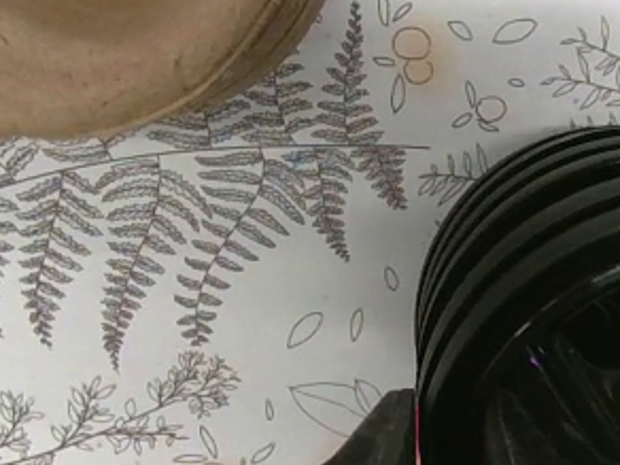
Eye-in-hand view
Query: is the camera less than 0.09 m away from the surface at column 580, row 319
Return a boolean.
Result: False
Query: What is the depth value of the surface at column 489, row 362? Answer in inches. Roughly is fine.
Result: 5 in.
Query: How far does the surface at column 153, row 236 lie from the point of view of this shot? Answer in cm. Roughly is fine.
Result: 22 cm.
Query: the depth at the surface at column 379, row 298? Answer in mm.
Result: 213 mm.
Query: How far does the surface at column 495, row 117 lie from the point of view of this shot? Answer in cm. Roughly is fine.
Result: 20 cm.
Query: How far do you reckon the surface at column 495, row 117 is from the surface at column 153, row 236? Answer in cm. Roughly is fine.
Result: 9 cm.
